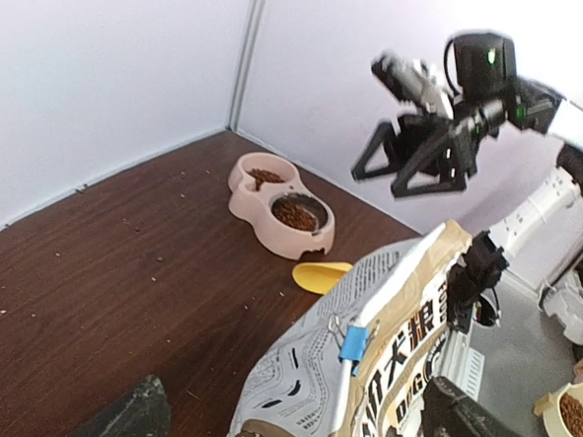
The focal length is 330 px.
Guess how far the spot at pixel (240, 102) is from the lens.
A. 0.245 m B. 0.385 m C. 0.948 m D. 0.604 m
Answer: C. 0.948 m
What's the additional depth of the spot at pixel (232, 257) compared with the spot at pixel (81, 340)?
A. 1.442 m B. 0.383 m C. 0.197 m D. 0.743 m
Answer: C. 0.197 m
camera to the spot at pixel (370, 79) distance pls
A. 0.520 m B. 0.741 m
Answer: B. 0.741 m
What's the distance from my viewpoint to the spot at pixel (518, 95)?
A. 0.307 m B. 0.503 m
Answer: A. 0.307 m
Between the spot at pixel (46, 264) and the spot at pixel (278, 207), how much farther out is the latter?
A. 0.333 m B. 0.213 m C. 0.137 m
Answer: B. 0.213 m
Distance, the spot at pixel (370, 79) to the spot at pixel (81, 340)?
A. 0.558 m B. 0.784 m C. 0.282 m D. 0.397 m
Answer: B. 0.784 m
Between the spot at pixel (240, 102) and the spot at pixel (232, 257), what's the distance?
A. 0.263 m B. 0.570 m
Answer: B. 0.570 m
